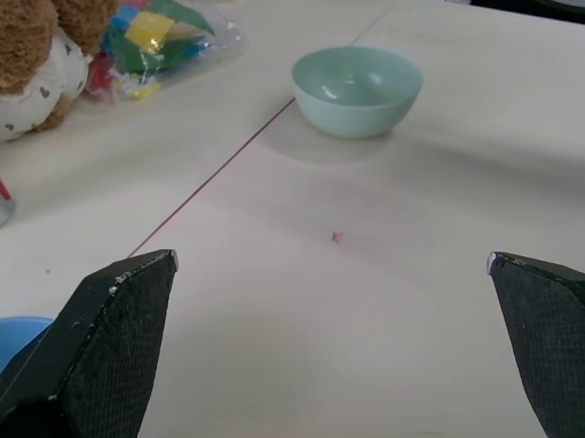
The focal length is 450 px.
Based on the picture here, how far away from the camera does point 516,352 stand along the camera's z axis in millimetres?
91

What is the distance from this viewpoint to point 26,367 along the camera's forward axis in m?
0.059

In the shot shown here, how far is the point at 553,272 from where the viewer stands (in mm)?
83

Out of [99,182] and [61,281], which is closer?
[61,281]

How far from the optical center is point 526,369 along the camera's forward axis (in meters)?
0.087

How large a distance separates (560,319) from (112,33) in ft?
1.646

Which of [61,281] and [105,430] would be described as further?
[61,281]

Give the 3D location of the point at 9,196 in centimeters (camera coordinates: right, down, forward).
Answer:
(-22.8, -1.9, 35.9)

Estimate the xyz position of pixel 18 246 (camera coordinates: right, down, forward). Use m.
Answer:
(-0.211, 0.021, 0.342)

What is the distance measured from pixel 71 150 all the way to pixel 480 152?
38.2 cm

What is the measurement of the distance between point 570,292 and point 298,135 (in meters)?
0.382

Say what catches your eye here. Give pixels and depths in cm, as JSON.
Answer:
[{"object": "green bowl", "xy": [358, 90], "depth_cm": 45.8}]

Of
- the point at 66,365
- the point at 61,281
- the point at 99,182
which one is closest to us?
the point at 66,365

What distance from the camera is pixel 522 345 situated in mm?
88

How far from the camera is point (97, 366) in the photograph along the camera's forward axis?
64 mm

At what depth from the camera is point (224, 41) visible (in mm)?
531

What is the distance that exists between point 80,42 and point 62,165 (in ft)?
0.383

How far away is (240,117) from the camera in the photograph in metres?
0.467
